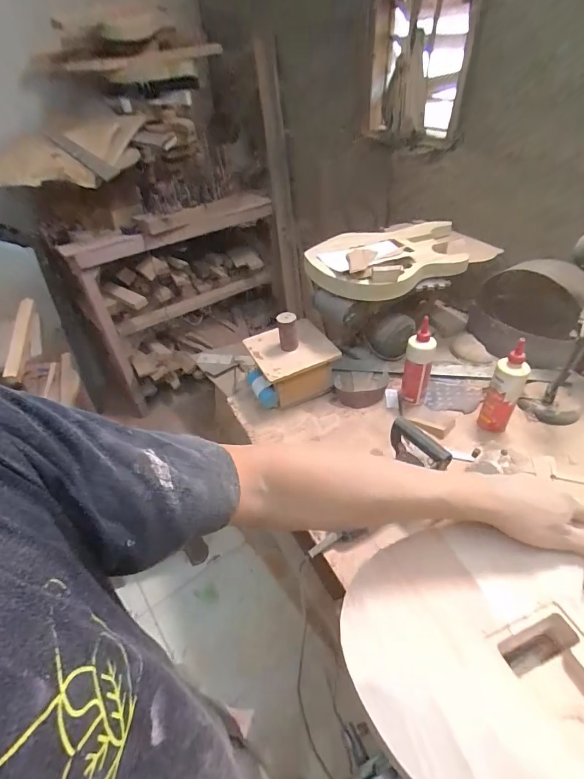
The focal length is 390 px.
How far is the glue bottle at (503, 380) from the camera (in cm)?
89.6
